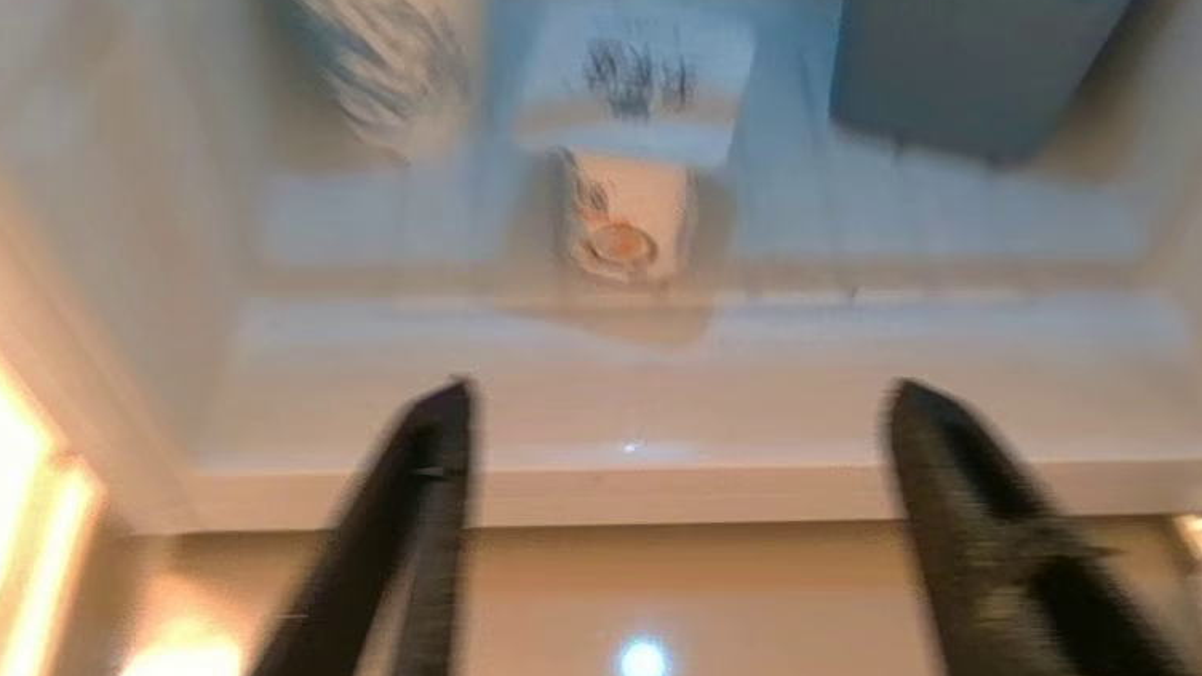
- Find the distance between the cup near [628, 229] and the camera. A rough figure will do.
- roughly 0.33 m
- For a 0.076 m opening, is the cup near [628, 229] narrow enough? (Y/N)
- Y
